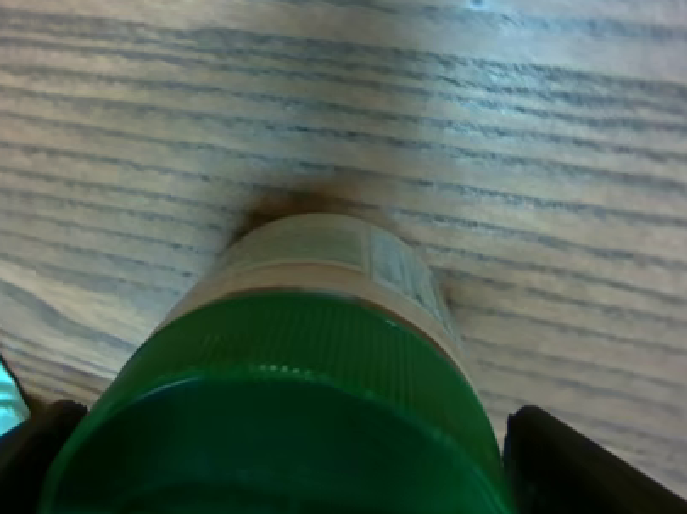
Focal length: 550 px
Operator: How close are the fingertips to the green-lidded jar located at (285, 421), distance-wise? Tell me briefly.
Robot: The green-lidded jar located at (285, 421) lies roughly 0.030 m from the fingertips.
